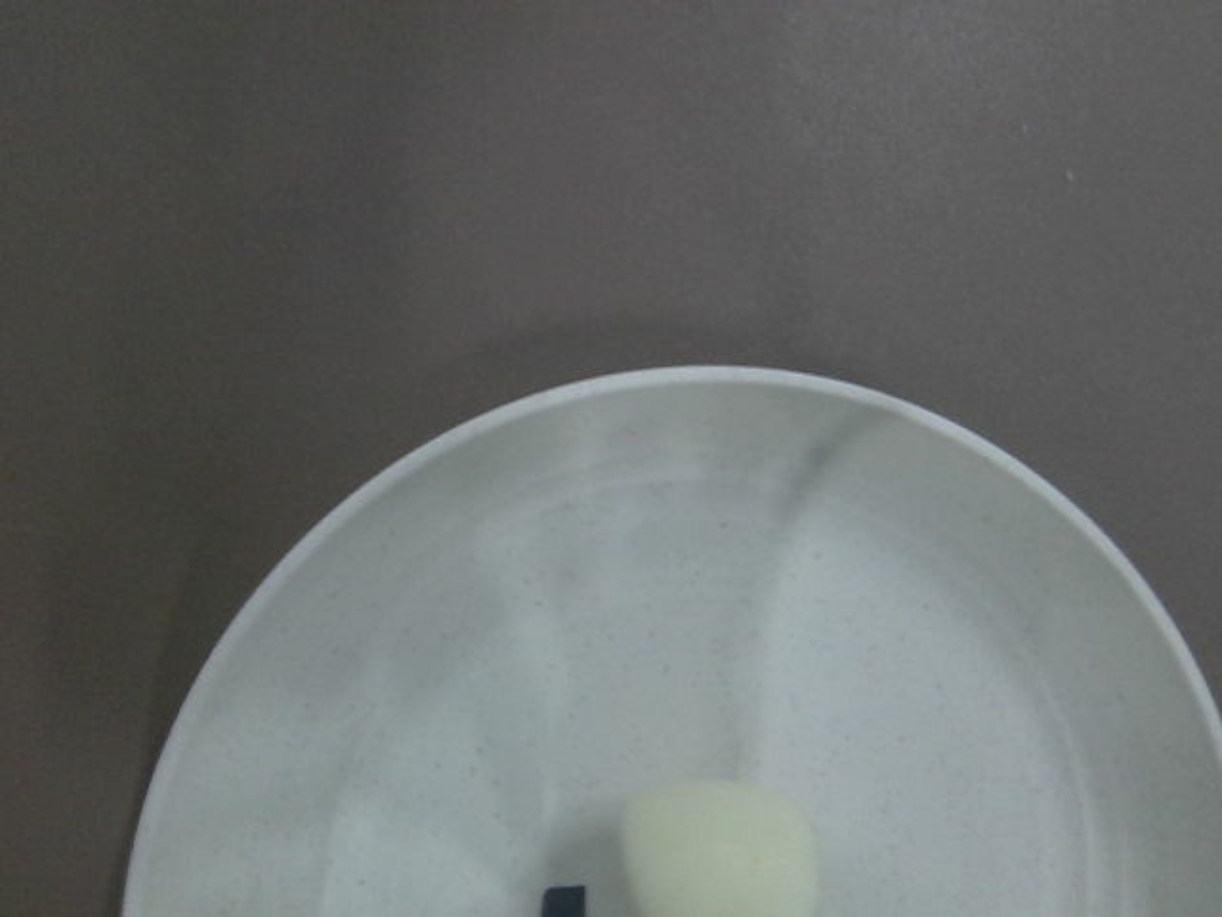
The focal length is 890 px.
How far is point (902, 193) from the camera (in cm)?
19.5
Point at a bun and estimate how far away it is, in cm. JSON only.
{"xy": [720, 856], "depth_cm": 17.5}
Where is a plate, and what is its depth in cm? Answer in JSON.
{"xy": [667, 516], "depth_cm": 17.7}
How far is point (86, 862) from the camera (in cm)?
16.7
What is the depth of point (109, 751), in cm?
16.9
